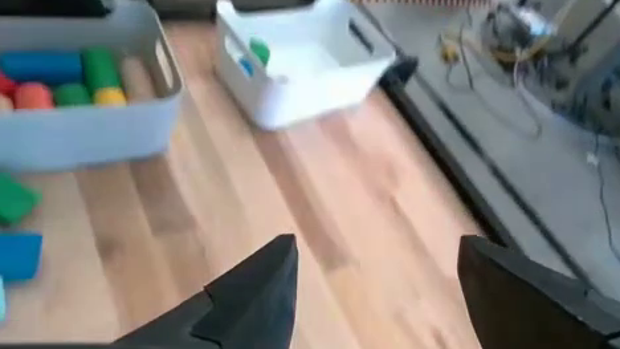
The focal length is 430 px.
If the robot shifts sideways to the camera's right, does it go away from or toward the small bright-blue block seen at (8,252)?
away from

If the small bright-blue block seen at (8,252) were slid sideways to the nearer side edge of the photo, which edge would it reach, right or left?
left

